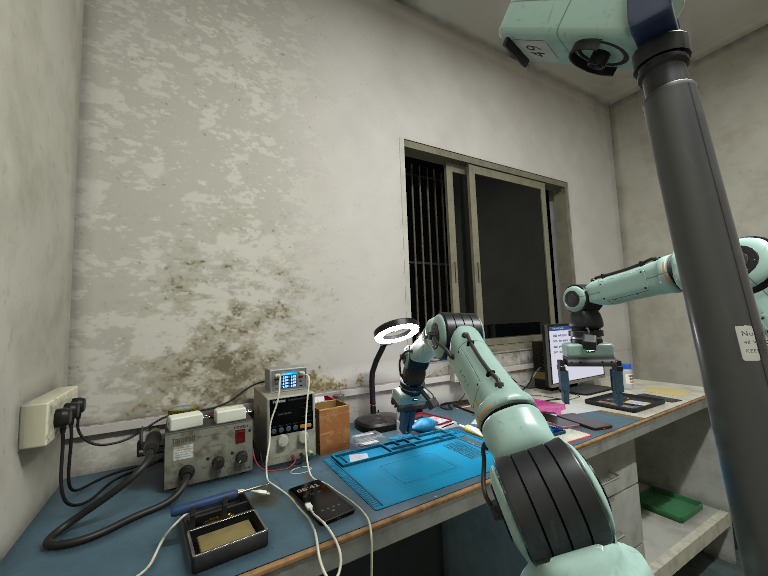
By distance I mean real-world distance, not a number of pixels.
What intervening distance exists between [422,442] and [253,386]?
0.559 meters

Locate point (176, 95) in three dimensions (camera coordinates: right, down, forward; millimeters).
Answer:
(-648, -601, 1094)

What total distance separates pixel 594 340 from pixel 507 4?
167.8 cm

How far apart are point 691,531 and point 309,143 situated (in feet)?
7.162

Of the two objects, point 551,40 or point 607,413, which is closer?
point 551,40

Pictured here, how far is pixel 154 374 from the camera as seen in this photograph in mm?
999

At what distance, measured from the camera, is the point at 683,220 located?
1.224 ft

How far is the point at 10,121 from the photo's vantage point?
59.1 centimetres

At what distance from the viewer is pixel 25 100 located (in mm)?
645

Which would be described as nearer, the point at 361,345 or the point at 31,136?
the point at 31,136

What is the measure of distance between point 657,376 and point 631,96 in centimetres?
181.3

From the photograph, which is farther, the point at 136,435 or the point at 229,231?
the point at 229,231

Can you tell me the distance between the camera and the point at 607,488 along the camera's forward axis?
1132 mm

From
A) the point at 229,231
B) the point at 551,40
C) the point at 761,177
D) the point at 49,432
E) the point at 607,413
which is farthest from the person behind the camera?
the point at 761,177

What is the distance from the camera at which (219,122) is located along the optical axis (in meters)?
1.150

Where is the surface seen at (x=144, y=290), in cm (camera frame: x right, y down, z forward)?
(-68.7, 0.7, 100.6)

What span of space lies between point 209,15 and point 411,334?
1262 millimetres

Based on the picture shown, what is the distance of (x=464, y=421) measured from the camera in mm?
1249

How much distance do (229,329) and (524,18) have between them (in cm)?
105.4

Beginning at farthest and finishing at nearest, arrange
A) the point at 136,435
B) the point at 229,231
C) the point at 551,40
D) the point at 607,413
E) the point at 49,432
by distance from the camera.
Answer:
1. the point at 607,413
2. the point at 229,231
3. the point at 136,435
4. the point at 49,432
5. the point at 551,40

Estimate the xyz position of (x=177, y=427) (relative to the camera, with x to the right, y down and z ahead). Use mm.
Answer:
(-480, 324, 815)

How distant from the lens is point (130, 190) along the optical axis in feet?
3.319

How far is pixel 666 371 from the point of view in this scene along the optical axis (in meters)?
2.121
